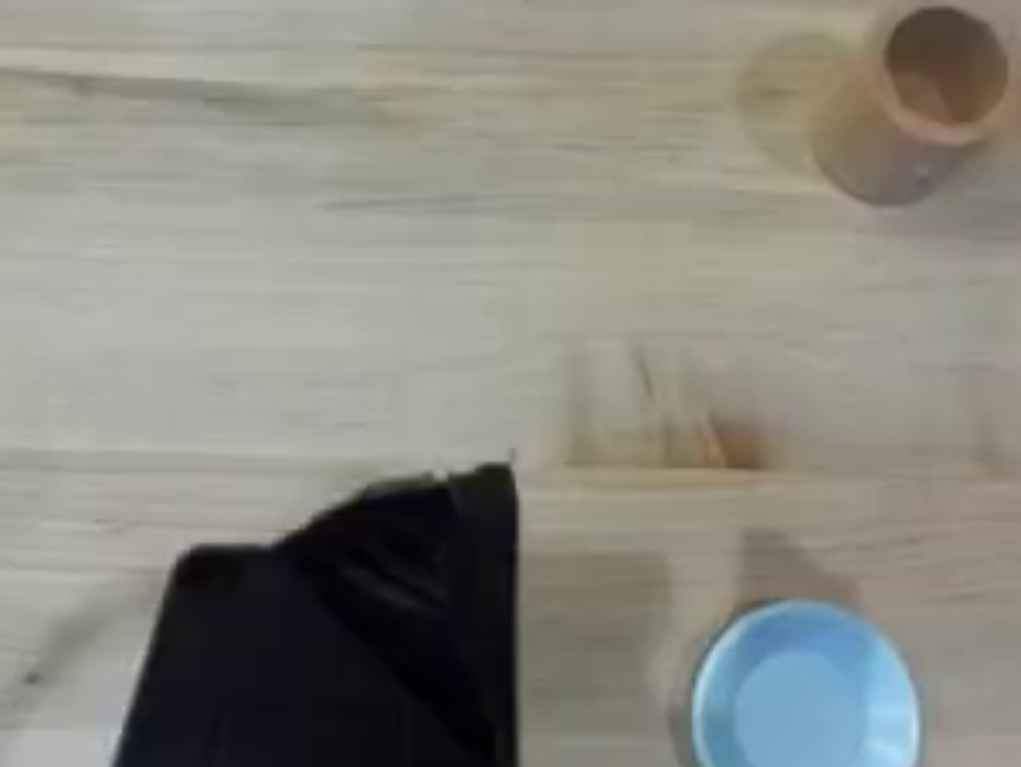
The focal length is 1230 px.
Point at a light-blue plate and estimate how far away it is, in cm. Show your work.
Position in the image: (805, 683)
Opposite edges: (693, 719), (917, 719)
Apparent size = 917 − 693 = 224 px
True size ≈ 7.8 cm
Distance from the camera = focal length × true size / apparent size = 1230 × 7.8 / 224 = 42.8 cm
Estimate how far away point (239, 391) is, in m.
0.429
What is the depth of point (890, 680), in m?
0.425
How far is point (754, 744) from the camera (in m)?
0.421
